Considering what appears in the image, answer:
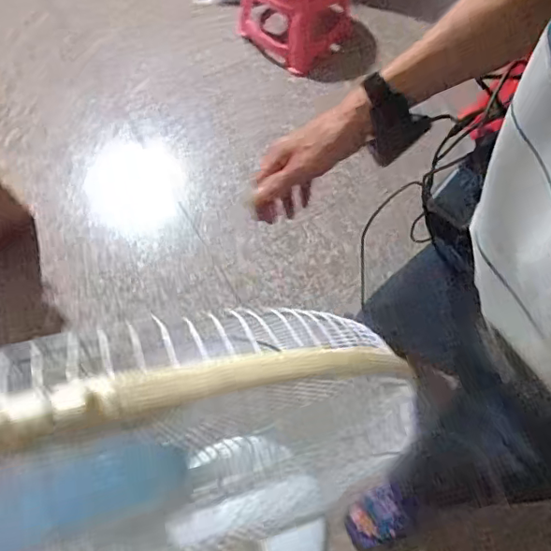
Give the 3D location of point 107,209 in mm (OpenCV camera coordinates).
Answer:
(-502, -202, 1536)

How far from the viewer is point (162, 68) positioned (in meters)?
1.556

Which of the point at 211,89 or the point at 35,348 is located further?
the point at 211,89

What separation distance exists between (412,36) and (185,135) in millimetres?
872

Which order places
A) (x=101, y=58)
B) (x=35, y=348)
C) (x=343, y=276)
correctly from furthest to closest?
(x=101, y=58)
(x=343, y=276)
(x=35, y=348)

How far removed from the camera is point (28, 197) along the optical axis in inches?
57.62

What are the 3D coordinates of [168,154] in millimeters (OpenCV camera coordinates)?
(-327, -372, 1553)

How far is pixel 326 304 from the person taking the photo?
4.466 feet

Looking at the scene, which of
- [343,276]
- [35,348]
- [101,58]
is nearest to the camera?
[35,348]

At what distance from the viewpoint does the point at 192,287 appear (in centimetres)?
138.9

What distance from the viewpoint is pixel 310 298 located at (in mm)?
1376

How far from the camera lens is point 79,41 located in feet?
5.516

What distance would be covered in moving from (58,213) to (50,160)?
6.54 inches

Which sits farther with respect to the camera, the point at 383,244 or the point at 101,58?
the point at 101,58

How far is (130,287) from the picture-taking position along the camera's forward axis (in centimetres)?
136.6

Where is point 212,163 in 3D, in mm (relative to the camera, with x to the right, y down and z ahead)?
(-180, -324, 1453)

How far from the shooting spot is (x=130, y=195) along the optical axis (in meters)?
1.559

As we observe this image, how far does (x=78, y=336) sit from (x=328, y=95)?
0.987m

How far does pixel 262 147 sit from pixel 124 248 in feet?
1.607

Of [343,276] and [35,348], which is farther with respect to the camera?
[343,276]

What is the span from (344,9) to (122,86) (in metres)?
0.743

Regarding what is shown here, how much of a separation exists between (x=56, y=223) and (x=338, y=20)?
3.443 feet

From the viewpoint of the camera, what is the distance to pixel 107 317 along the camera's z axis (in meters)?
1.318
